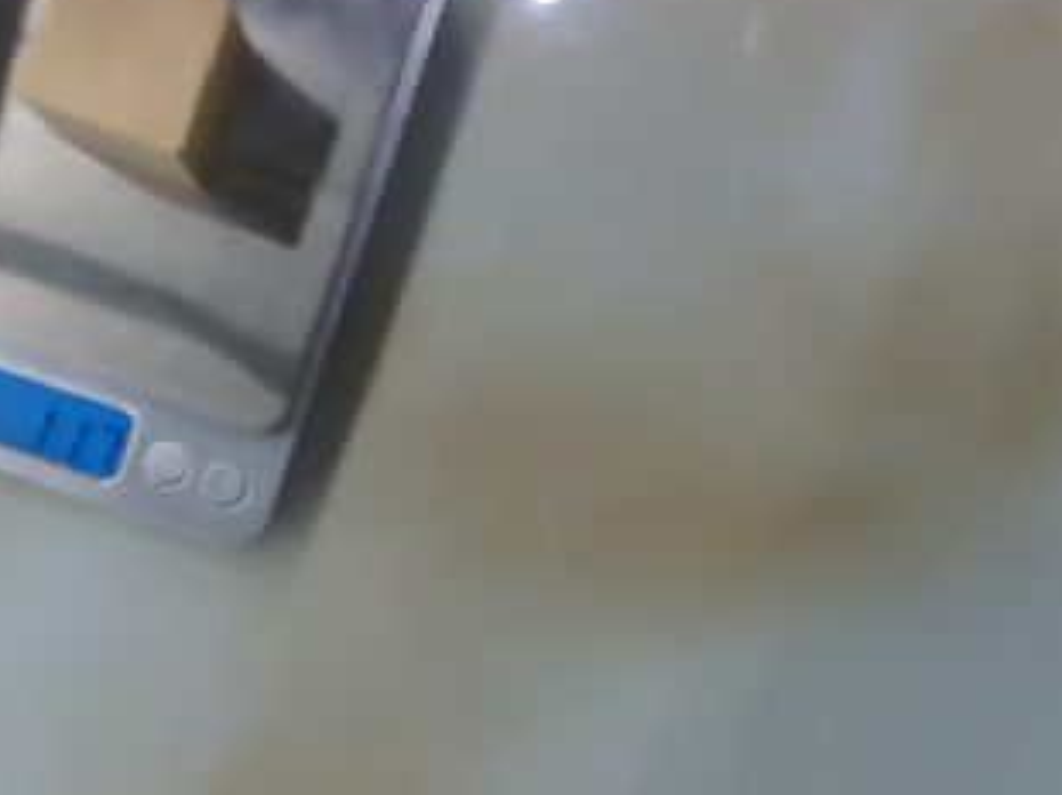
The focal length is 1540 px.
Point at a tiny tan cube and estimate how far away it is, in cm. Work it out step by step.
Position in the image: (135, 59)
Edges: (38, 31), (230, 106)
Apparent span = sqrt((230 - 38)^2 + (106 - 31)^2) = 206 px
Actual span: about 3.5 cm
Distance = focal length * actual span / apparent span = 1540 * 3.5 / 206 = 26.2 cm
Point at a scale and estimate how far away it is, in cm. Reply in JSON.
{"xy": [80, 344], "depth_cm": 30.3}
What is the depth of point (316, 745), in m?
0.32
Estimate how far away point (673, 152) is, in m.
0.32
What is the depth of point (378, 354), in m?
0.32
